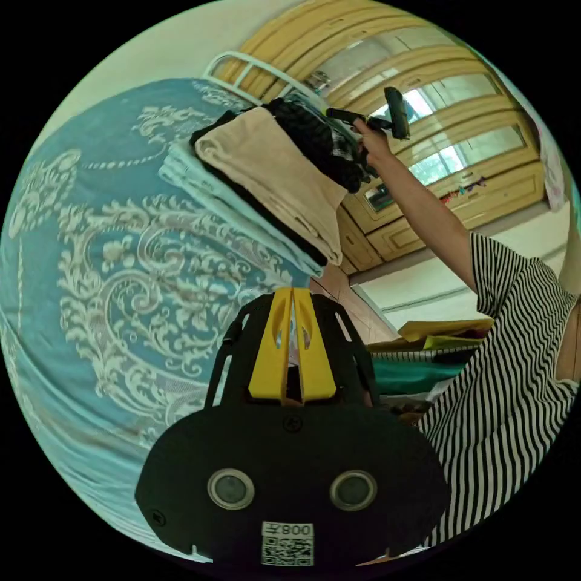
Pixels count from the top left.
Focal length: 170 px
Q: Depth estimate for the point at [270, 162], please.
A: about 0.281 m
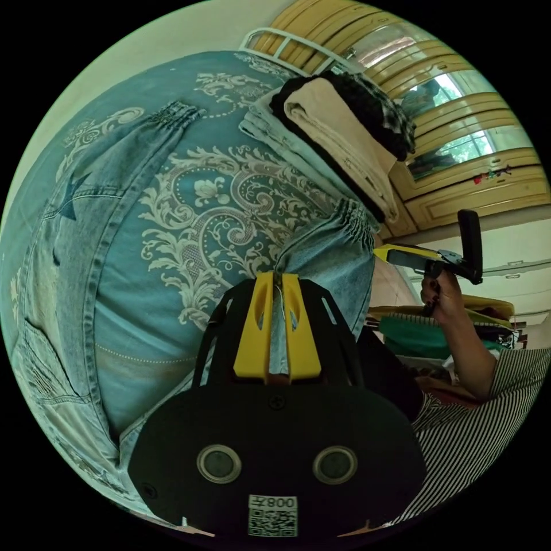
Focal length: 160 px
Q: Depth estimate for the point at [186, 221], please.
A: about 0.223 m
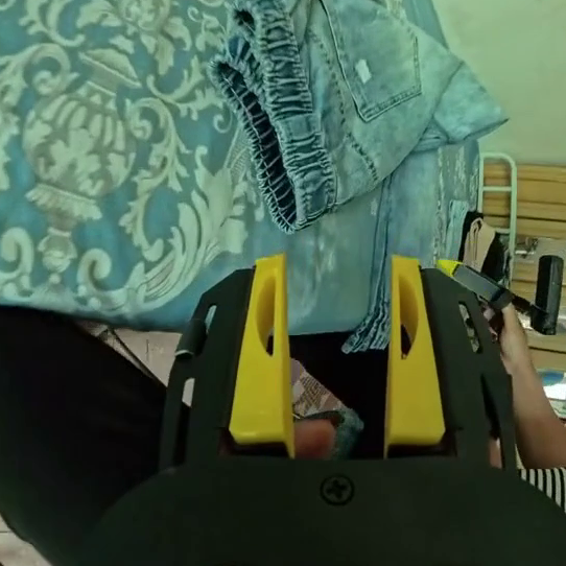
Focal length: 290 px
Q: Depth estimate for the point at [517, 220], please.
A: about 1.330 m
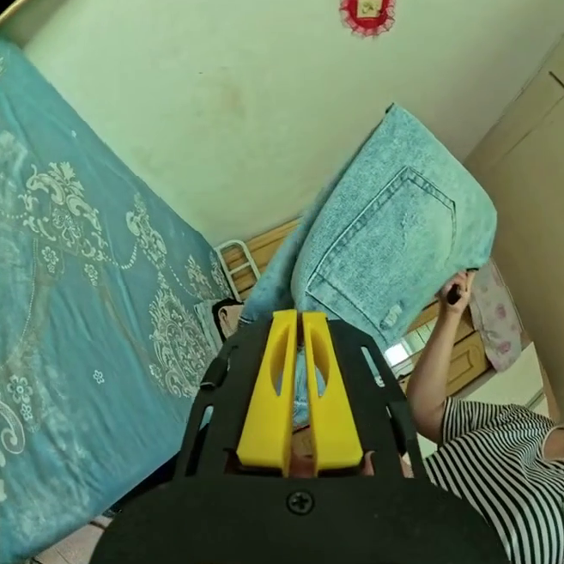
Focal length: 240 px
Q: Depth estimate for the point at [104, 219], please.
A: about 0.592 m
